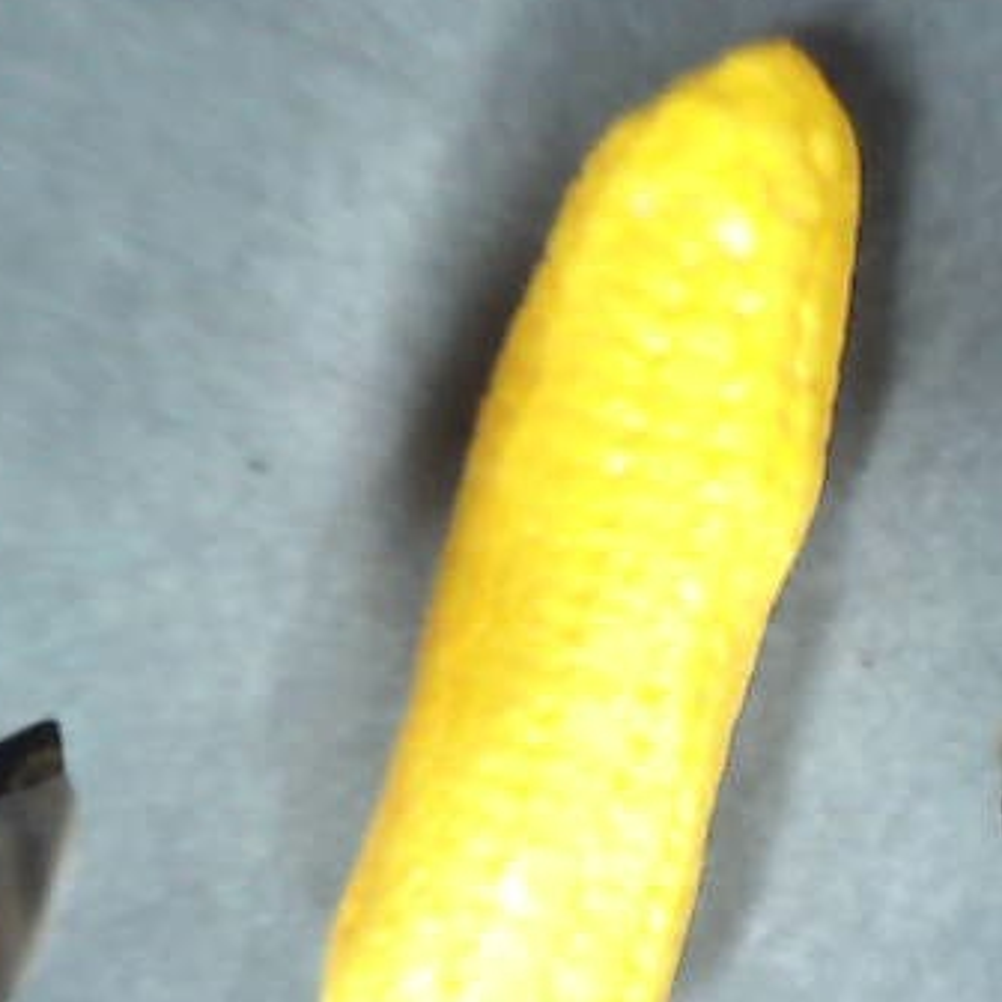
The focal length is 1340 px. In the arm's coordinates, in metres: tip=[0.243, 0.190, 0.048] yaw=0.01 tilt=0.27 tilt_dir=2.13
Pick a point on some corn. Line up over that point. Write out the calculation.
Corn: at (603, 654)
Spot straight below the gripper: (557, 741)
Offset right in the picture ≈ 0.004 m
Offset up in the picture ≈ 0.009 m
Picture right, in the arm's axes = (cos(yaw), sin(yaw)) = (cos(0.01), sin(0.01)) = (1.000, 0.010)
Picture up, in the arm's axes = (-sin(yaw), cos(yaw)) = (-0.010, 1.000)
Move = offset right × picture right + offset up × picture up = 0.004 × (1.000, 0.010) + 0.009 × (-0.010, 1.000) = (0.004, 0.009) m
Target = tip + move = (0.243, 0.190) + (0.004, 0.009) = (0.247, 0.199) m
Distance to move = √(0.004² + 0.009²) = 0.010 m
Lined up already (within 0.02 m)? 0.010 < 0.02, so yes
